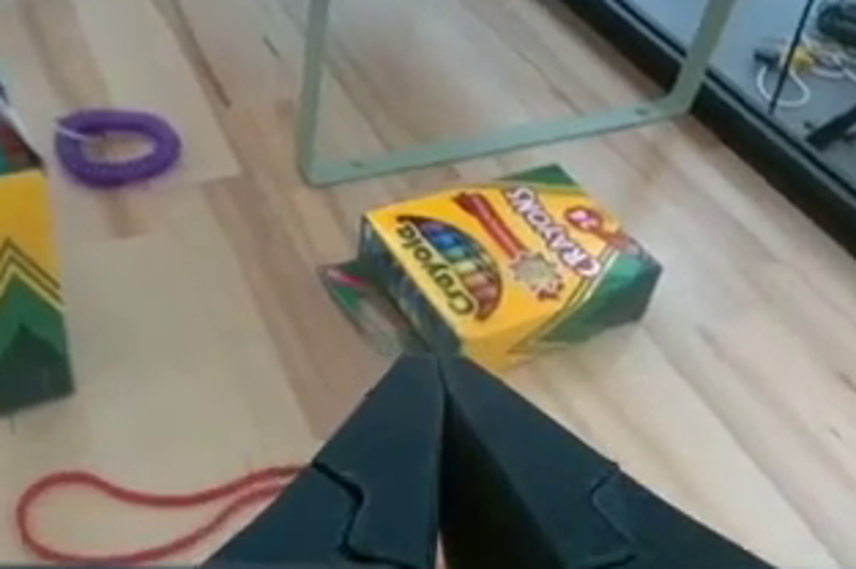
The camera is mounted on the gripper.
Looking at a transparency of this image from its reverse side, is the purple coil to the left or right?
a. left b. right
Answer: b. right
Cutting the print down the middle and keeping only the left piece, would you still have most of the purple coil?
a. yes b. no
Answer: a. yes
